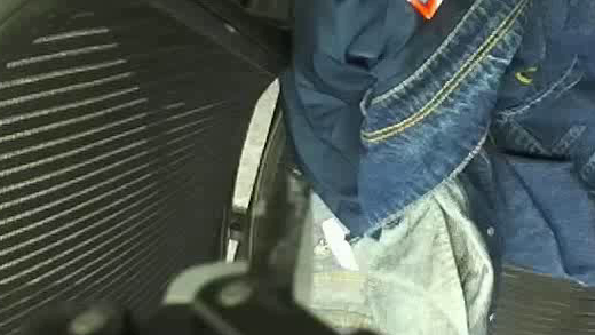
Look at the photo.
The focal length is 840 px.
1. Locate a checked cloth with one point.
I don't see any checked cloth in this image.
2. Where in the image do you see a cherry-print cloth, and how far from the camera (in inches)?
No cherry-print cloth in view, so I can't say.
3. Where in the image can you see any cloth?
[427, 18]
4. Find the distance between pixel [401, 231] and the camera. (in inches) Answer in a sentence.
Pixel [401, 231] is at a depth of 31.6 inches.
